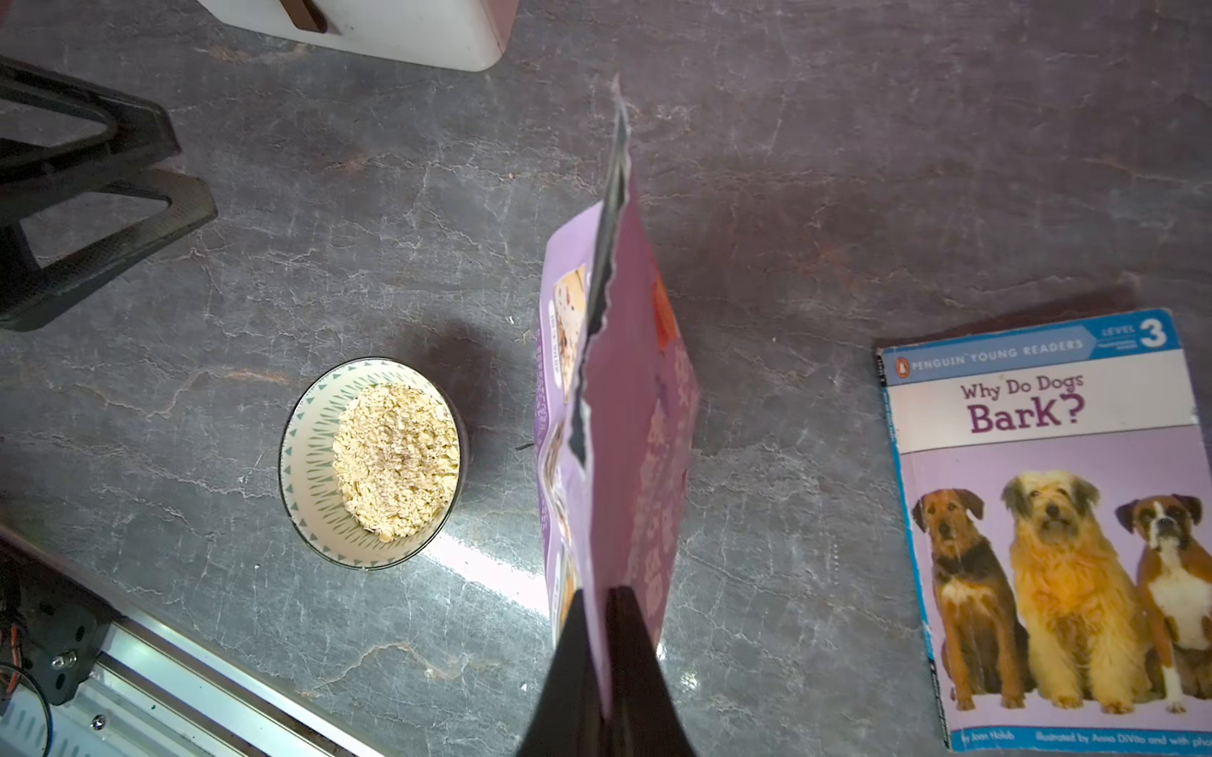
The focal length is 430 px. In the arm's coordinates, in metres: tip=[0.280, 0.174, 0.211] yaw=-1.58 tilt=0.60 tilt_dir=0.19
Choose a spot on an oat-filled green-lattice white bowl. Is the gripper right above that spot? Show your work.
Oat-filled green-lattice white bowl: pixel (305, 460)
Spot straight below the gripper: (639, 487)
Offset right in the picture ≈ -0.208 m
Offset up in the picture ≈ 0.017 m
Picture right, in the arm's axes = (cos(yaw), sin(yaw)) = (cos(-1.58), sin(-1.58)) = (-0.009, -1.000)
Picture up, in the arm's axes = (-sin(yaw), cos(yaw)) = (1.000, -0.009)
Move = offset right · picture right + offset up · picture up = -0.208 · (-0.009, -1.000) + 0.017 · (1.000, -0.009) = (0.019, 0.208) m
Target = tip + move = (0.280, 0.174) + (0.019, 0.208) = (0.299, 0.382) m
Length of the move = √(0.019² + 0.208²) = 0.209 m
Lined up (within 0.02 m)? 0.209 ≥ 0.02, so no
